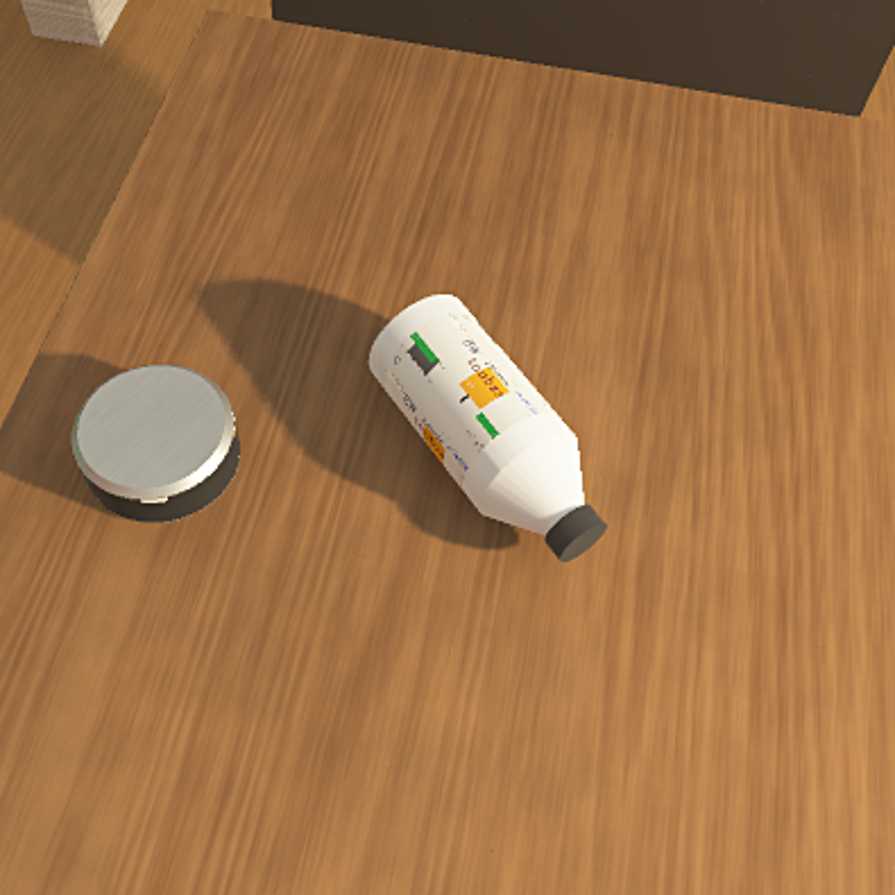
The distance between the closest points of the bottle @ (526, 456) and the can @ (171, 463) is 7.9 centimeters.
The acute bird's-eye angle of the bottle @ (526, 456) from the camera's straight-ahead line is 38 deg.
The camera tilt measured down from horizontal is 58 deg.
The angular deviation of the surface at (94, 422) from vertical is 89 deg.
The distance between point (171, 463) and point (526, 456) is 18.4 centimeters.
